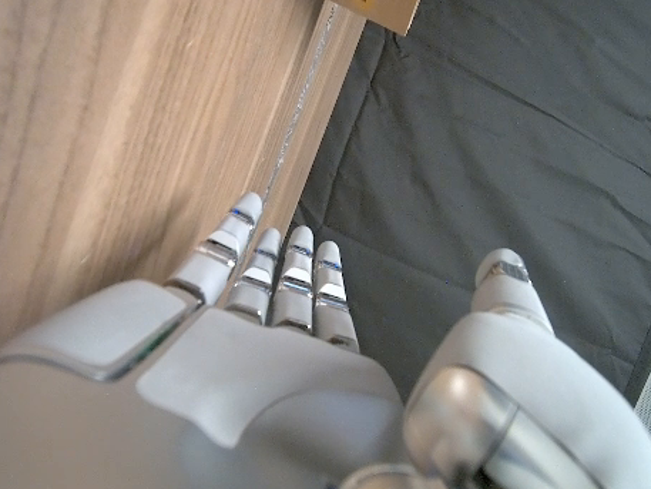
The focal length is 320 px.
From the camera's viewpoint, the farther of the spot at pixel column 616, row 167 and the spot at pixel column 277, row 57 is the spot at pixel column 616, row 167.
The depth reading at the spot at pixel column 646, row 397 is 47.2 inches.
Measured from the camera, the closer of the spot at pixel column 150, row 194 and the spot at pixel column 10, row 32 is the spot at pixel column 10, row 32.
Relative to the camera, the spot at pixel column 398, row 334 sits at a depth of 25.6 inches.
